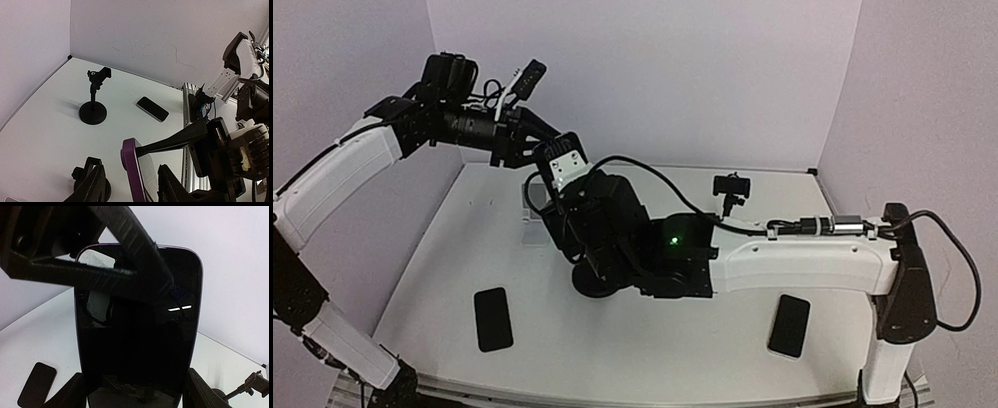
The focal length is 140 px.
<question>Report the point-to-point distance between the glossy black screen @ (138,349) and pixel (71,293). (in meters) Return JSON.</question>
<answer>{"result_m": 0.63}</answer>
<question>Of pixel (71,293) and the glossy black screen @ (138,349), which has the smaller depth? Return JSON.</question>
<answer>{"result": "glossy black screen @ (138,349)"}</answer>
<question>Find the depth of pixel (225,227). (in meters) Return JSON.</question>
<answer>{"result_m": 0.39}</answer>
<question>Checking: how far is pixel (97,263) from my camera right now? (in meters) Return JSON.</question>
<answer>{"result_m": 0.07}</answer>
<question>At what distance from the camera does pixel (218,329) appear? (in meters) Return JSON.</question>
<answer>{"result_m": 0.60}</answer>
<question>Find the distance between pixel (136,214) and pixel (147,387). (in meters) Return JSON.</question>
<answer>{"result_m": 0.62}</answer>
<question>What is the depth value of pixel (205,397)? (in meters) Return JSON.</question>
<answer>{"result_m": 0.06}</answer>
